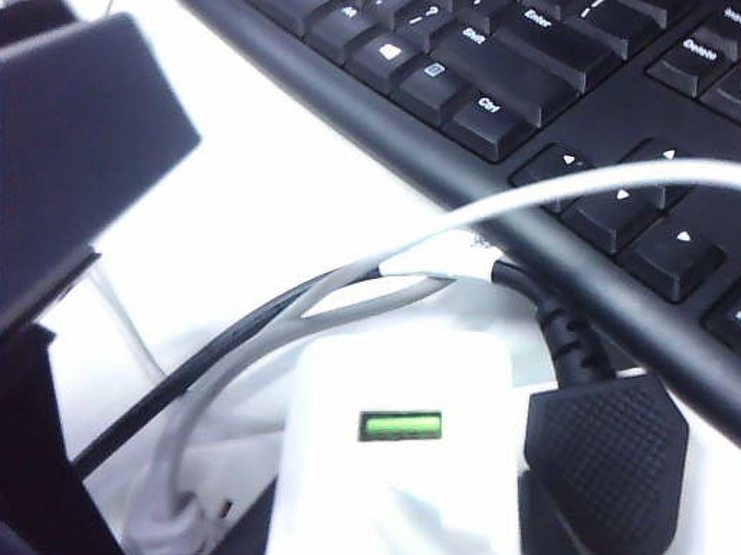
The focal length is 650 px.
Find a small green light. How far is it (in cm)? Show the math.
Pixel: (399, 424)
Edge pixels: (358, 427), (442, 424)
Size in the image = √((442 - 358)² + (427 - 424)²) = 84 px
True size ≈ 1.2 cm
Depth = focal length · true size / size in the image = 650 · 1.2 / 84 = 9.3 cm
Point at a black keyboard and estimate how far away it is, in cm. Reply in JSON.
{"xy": [603, 43], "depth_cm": 20.6}
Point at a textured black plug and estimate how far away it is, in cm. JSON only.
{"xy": [603, 466], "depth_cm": 13.6}
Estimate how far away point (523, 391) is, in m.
0.167
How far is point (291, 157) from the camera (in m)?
0.246
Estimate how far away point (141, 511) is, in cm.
15.4
